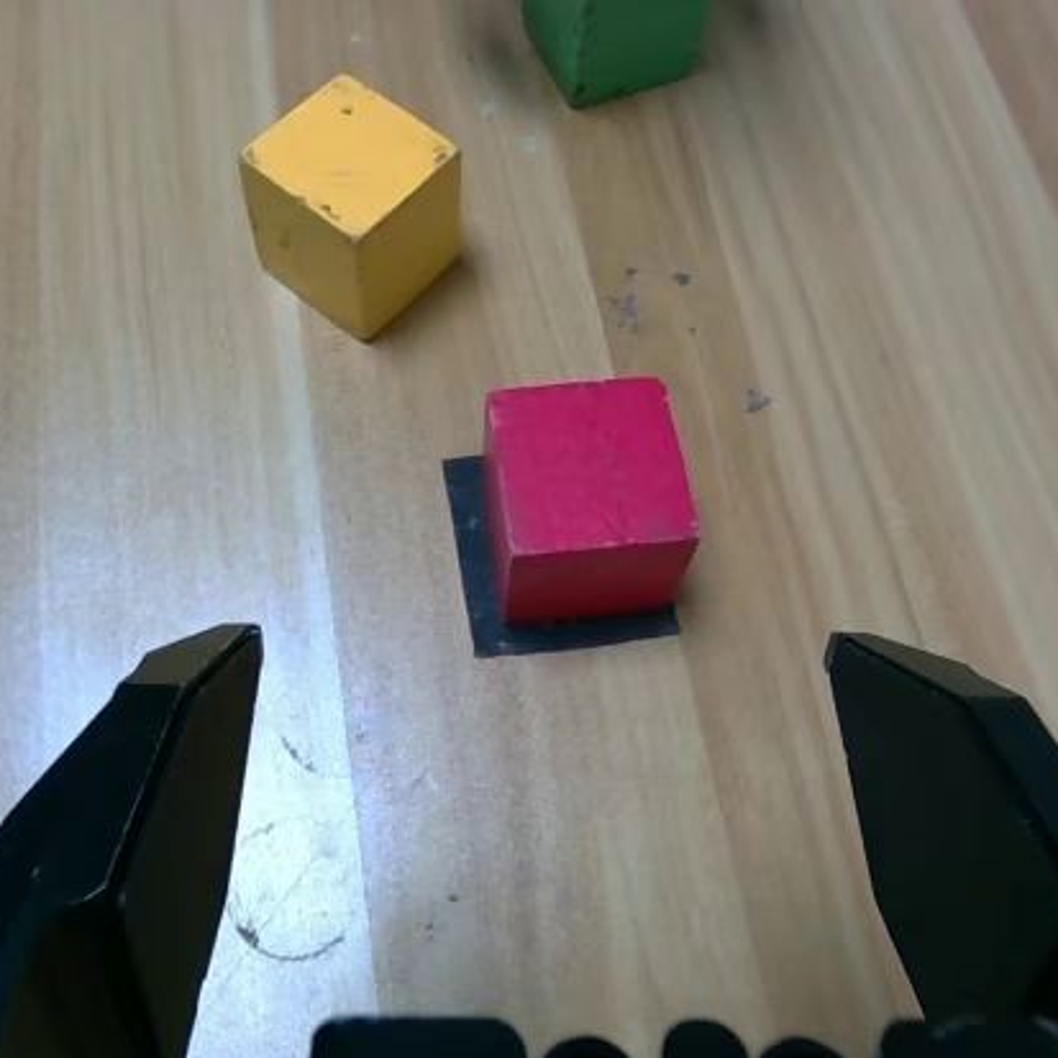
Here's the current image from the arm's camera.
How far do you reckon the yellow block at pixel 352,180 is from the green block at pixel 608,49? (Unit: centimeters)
10.2
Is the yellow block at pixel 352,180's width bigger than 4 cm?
Yes.
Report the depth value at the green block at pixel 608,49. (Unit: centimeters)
29.1
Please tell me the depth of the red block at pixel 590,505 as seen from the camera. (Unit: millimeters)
211
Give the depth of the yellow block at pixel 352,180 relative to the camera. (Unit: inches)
9.6
